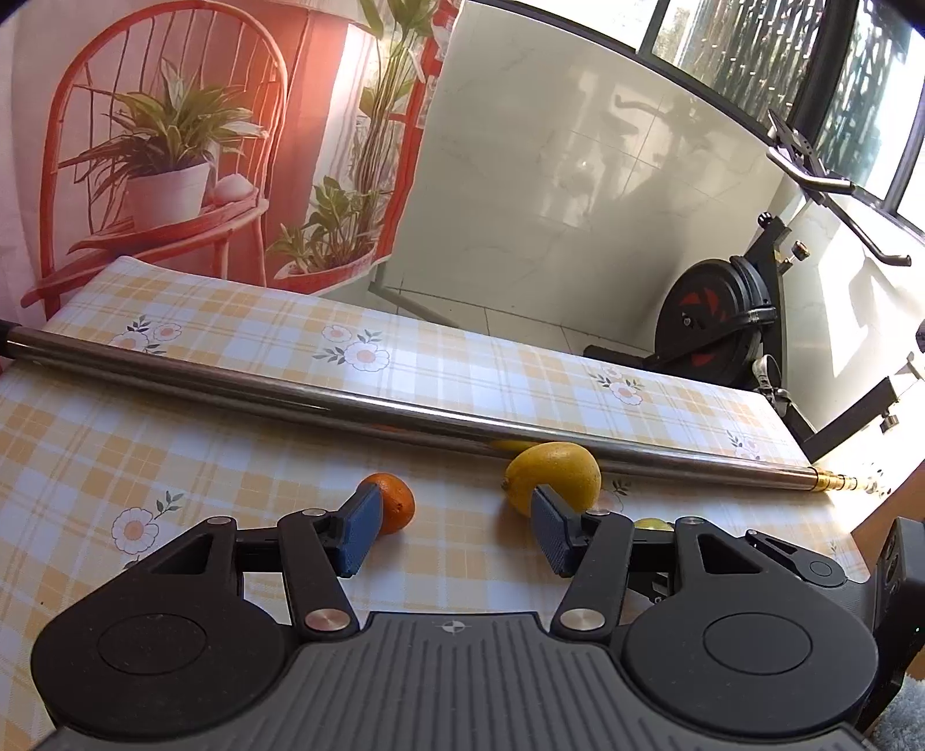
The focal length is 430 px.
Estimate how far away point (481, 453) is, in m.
0.303
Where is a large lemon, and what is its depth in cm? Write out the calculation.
Position in the image: (560, 465)
Opposite edges: (503, 482), (600, 474)
Apparent span = sqrt((600 - 503)^2 + (482 - 474)^2) = 97 px
Physical span ≈ 6.2 cm
Distance from the camera = focal length * physical span / apparent span = 430 * 6.2 / 97 = 27.5 cm
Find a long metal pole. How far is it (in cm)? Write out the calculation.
Position in the image: (242, 392)
Opposite edges: (426, 446), (433, 407)
Apparent span = sqrt((433 - 426)^2 + (446 - 407)^2) = 40 px
Physical span ≈ 2.7 cm
Distance from the camera = focal length * physical span / apparent span = 430 * 2.7 / 40 = 29.0 cm
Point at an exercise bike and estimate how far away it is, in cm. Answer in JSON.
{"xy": [721, 330], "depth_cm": 105.9}
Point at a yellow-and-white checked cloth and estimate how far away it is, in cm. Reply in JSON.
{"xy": [104, 470], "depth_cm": 20.5}
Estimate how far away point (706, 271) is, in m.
1.174
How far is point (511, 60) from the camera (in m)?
0.952
